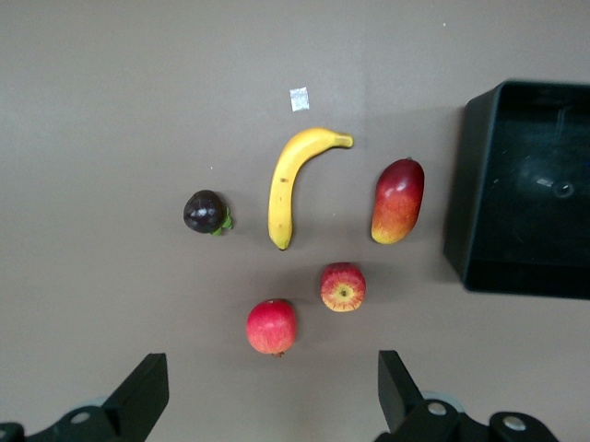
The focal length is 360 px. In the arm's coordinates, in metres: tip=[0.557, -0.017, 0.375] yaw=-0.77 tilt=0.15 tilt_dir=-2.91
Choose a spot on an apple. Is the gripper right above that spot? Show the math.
Apple: at (343, 286)
Where the gripper would land: (312, 211)
Offset right in the image ≈ 0.045 m
Offset up in the image ≈ -0.095 m
Image right, in the arm's axes = (cos(yaw), sin(yaw)) = (cos(-0.77), sin(-0.77)) = (0.718, -0.696)
Image up, in the arm's axes = (-sin(yaw), cos(yaw)) = (0.696, 0.718)
Move = offset right × image right + offset up × image up = 0.045 × (0.718, -0.696) + (-0.095) × (0.696, 0.718) = (-0.034, -0.100) m
New position = tip + move = (0.557, -0.017) + (-0.034, -0.100) = (0.523, -0.117) m
Distance to move = √((-0.034)² + (-0.100)²) = 0.106 m
Lined up (within 0.02 m)? 0.106 ≥ 0.02, so no
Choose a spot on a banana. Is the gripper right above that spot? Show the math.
Banana: at (289, 184)
Where the gripper would land: (312, 211)
Offset right in the image ≈ -0.030 m
Offset up in the image ≈ 0.044 m
Image right, in the arm's axes = (cos(yaw), sin(yaw)) = (cos(-0.77), sin(-0.77)) = (0.718, -0.696)
Image up, in the arm's axes = (-sin(yaw), cos(yaw)) = (0.696, 0.718)
Move = offset right × image right + offset up × image up = -0.030 × (0.718, -0.696) + 0.044 × (0.696, 0.718) = (0.009, 0.052) m
New position = tip + move = (0.557, -0.017) + (0.009, 0.052) = (0.566, 0.035) m
Distance to move = √(0.009² + 0.052²) = 0.053 m
Lined up (within 0.02 m)? 0.053 ≥ 0.02, so no
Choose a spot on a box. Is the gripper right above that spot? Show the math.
Box: at (479, 184)
Where the gripper would land: (312, 211)
Offset right in the image ≈ 0.201 m
Offset up in the image ≈ 0.050 m
Image right, in the arm's axes = (cos(yaw), sin(yaw)) = (cos(-0.77), sin(-0.77)) = (0.718, -0.696)
Image up, in the arm's axes = (-sin(yaw), cos(yaw)) = (0.696, 0.718)
Move = offset right × image right + offset up × image up = 0.201 × (0.718, -0.696) + 0.050 × (0.696, 0.718) = (0.179, -0.104) m
New position = tip + move = (0.557, -0.017) + (0.179, -0.104) = (0.736, -0.121) m
Distance to move = √(0.179² + (-0.104)²) = 0.207 m
Lined up (within 0.02 m)? 0.207 ≥ 0.02, so no
